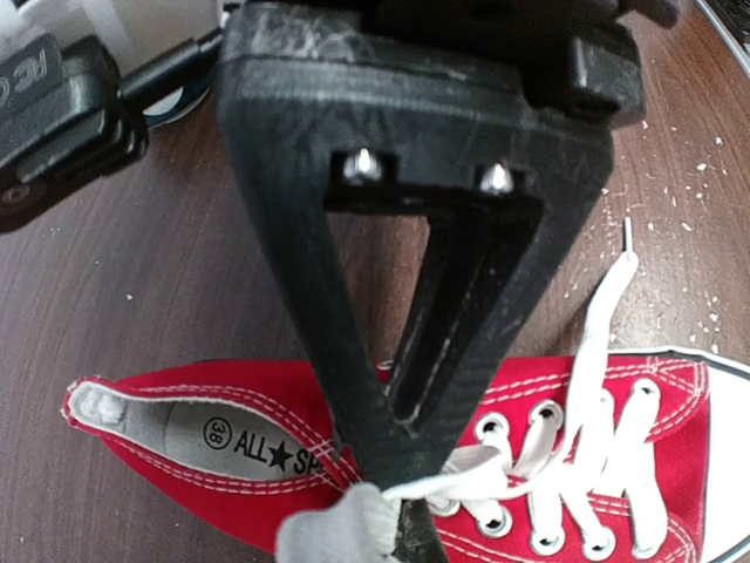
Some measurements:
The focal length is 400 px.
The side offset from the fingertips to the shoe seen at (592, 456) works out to 56 mm to the right.
